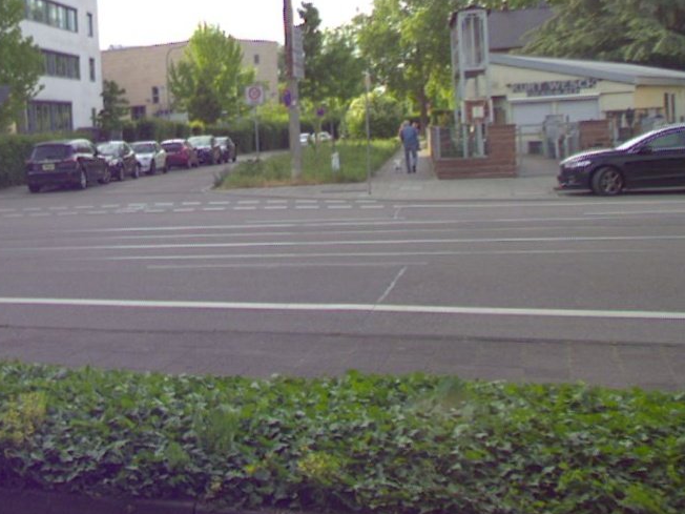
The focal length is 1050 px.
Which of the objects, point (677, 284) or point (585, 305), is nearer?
point (585, 305)

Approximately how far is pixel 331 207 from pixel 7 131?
2353cm

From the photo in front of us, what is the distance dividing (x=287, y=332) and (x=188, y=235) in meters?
9.06

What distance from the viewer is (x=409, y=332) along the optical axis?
9707 mm

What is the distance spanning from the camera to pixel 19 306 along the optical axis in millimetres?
11020

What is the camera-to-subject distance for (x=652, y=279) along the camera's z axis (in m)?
12.0

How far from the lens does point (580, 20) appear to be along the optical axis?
79954 millimetres

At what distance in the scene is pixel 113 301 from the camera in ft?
37.4

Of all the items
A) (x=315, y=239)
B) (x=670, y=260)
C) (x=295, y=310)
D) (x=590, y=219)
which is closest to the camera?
(x=295, y=310)

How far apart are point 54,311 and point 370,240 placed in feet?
22.5

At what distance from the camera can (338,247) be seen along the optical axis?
15.6 metres

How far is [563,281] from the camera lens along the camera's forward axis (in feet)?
39.7

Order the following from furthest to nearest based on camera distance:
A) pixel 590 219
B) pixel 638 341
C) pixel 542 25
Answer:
1. pixel 542 25
2. pixel 590 219
3. pixel 638 341

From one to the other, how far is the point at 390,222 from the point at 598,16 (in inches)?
2565

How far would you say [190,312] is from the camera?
1066 cm

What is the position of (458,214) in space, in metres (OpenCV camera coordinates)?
(2.08, -0.81, 21.14)

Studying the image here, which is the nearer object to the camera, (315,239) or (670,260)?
(670,260)

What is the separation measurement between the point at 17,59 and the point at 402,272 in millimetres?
30307

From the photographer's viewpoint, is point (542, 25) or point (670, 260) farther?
point (542, 25)

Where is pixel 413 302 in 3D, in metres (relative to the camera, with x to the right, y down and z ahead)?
(0.64, 0.42, 10.95)

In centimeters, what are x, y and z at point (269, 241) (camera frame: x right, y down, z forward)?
(-116, -23, 1680)

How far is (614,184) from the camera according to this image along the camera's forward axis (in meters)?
25.4

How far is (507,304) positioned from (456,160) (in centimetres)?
2073
